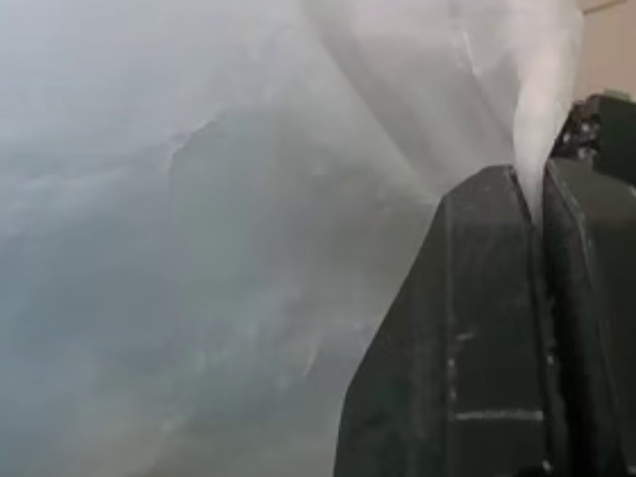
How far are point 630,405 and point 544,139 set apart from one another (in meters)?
0.04

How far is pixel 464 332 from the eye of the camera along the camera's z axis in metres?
0.07

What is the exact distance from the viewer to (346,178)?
0.10 meters

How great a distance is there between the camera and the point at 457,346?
66mm

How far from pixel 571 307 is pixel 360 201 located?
4.0cm

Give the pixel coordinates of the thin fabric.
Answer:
(17, 46)

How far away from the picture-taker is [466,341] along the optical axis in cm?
6.6

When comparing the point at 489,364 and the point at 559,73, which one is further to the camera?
the point at 559,73

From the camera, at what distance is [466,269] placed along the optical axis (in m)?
0.07

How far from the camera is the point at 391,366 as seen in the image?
6.8 cm

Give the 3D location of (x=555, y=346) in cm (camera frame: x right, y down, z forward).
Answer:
(1.8, 0.8, 6.8)

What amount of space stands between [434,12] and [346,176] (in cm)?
2.8

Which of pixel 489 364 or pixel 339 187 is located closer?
pixel 489 364

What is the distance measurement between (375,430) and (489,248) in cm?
1.9

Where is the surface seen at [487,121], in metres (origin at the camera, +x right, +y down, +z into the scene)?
(0.021, -0.014, 0.107)

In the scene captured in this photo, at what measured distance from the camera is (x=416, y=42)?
112mm

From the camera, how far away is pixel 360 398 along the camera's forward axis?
6.7cm
